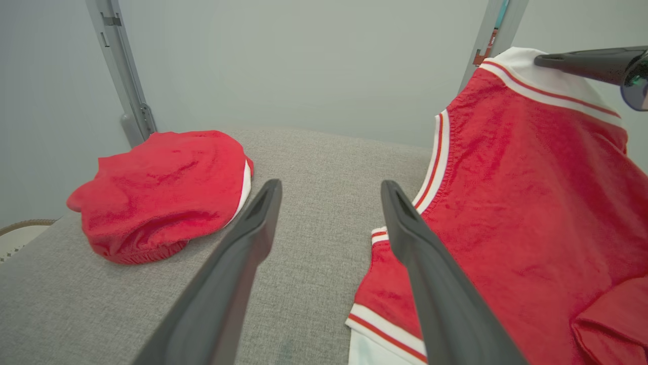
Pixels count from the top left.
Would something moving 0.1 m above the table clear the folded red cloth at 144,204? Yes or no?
Yes
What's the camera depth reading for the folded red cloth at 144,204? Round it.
About 0.20 m
